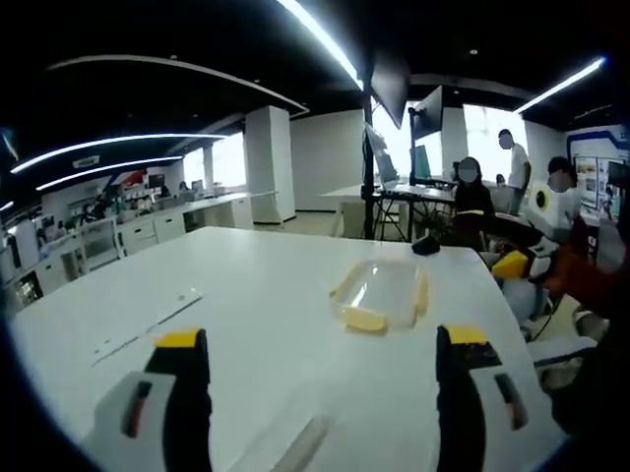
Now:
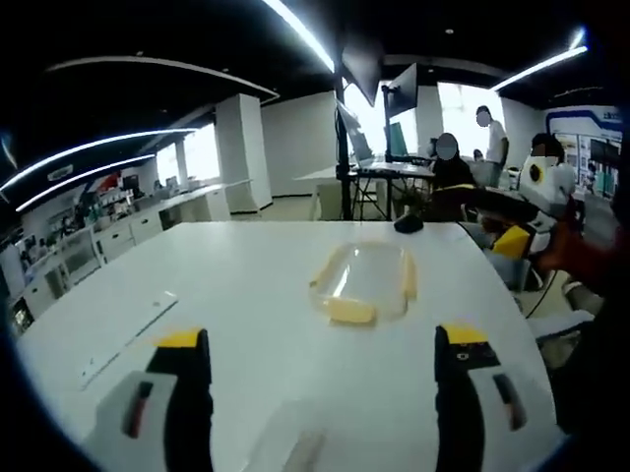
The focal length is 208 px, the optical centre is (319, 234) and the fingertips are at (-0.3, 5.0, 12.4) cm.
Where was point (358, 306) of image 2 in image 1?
[371, 315]
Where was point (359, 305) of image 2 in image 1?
[373, 315]
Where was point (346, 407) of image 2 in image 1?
[352, 402]
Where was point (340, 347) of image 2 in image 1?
[352, 351]
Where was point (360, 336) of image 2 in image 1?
[372, 343]
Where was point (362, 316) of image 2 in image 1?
[374, 324]
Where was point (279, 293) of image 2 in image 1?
[300, 300]
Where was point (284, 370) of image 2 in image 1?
[299, 366]
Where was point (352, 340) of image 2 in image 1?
[365, 346]
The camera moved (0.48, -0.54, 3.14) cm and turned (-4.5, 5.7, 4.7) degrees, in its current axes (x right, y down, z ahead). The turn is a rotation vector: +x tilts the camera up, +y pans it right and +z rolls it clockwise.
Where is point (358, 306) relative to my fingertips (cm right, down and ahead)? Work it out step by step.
Match in image 1: (371, 315)
Lens distortion: too large to triangulate
Depth ≈ 25.3 cm
Right of the camera ≈ 5.1 cm
Down from the camera ≈ 9.2 cm
Offset = (right, down, depth) − fingertips = (5.1, 9.2, 25.3) − (-0.3, 5.0, 12.4) = (5.4, 4.2, 12.9) cm
Between the fingers? no
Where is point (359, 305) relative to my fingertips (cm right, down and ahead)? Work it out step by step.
Match in image 1: (373, 315)
Lens distortion: too large to triangulate
Depth ≈ 25.4 cm
Right of the camera ≈ 5.2 cm
Down from the camera ≈ 9.1 cm
Offset = (right, down, depth) − fingertips = (5.2, 9.1, 25.4) − (-0.3, 5.0, 12.4) = (5.5, 4.1, 13.0) cm
Between the fingers? no
